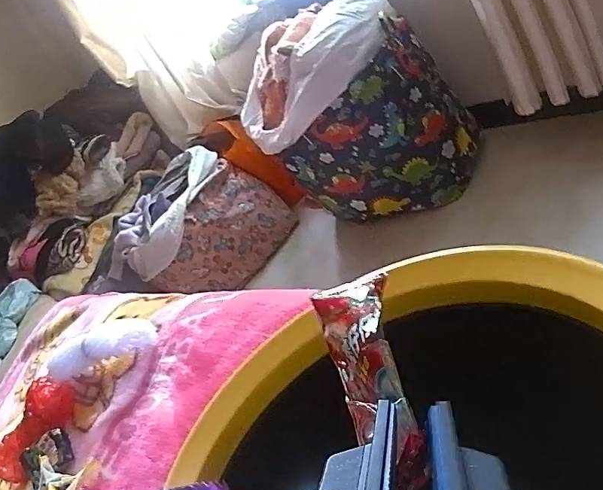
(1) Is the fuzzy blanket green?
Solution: No, it's mostly pink.
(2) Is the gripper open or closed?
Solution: Partly open, around a wrapper.
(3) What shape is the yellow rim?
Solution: Round.
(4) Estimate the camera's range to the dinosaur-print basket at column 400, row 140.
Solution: roughly 1.131 meters
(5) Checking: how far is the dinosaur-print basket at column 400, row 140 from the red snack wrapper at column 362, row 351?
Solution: roughly 1.059 meters
